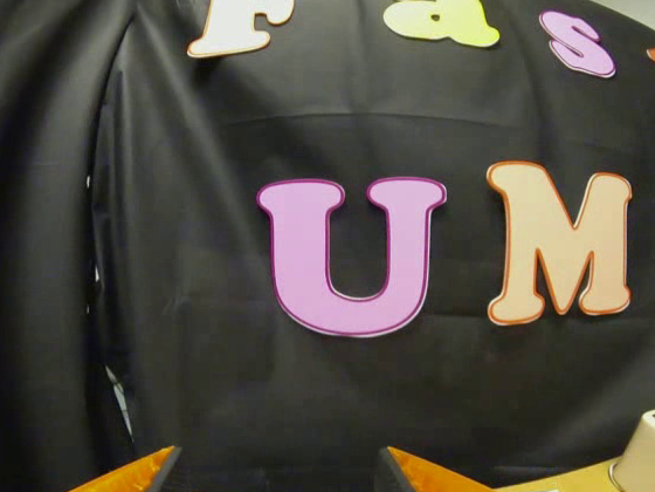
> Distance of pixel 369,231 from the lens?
About 62.6 centimetres.
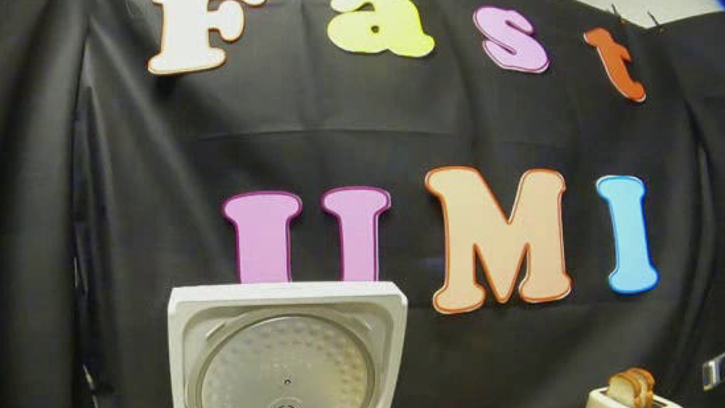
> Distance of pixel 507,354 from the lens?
About 81.2 centimetres.
